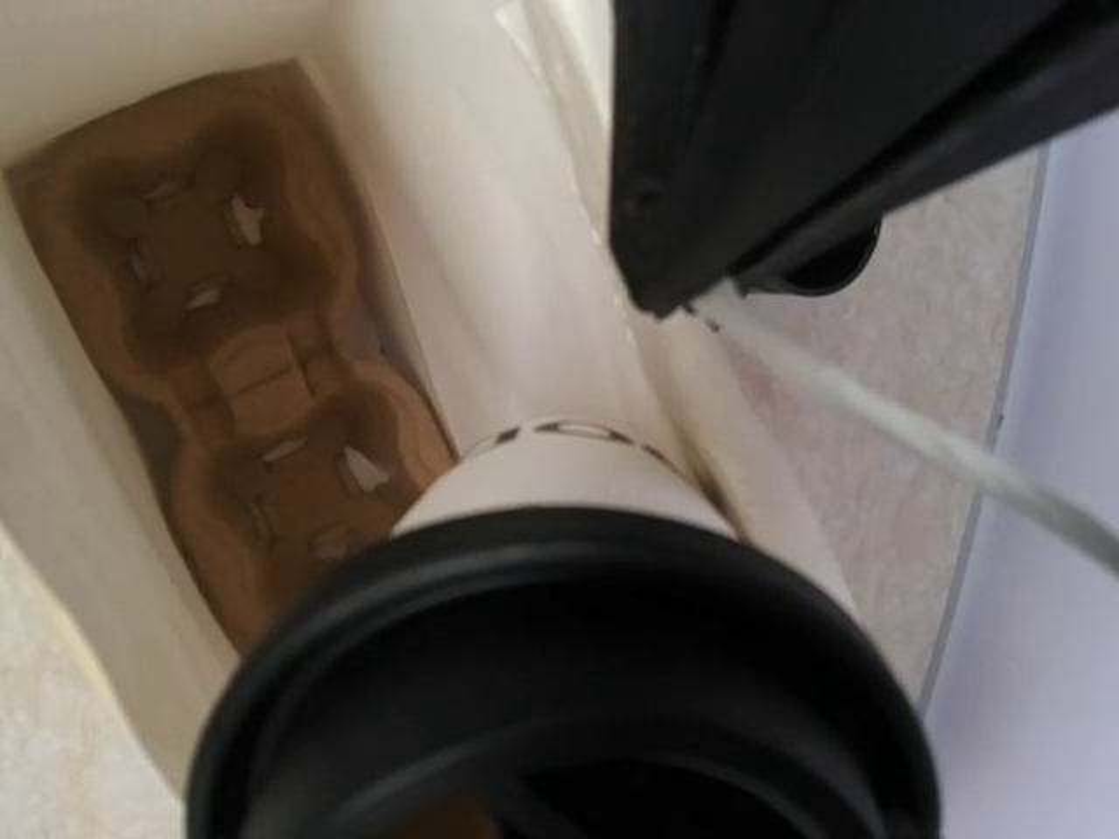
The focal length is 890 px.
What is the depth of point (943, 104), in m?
0.08
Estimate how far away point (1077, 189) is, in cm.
58.8
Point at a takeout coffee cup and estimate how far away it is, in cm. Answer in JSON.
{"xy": [579, 700], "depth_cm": 7.3}
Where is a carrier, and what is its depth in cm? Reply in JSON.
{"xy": [245, 352], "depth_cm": 33.0}
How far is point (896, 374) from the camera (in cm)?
53.6
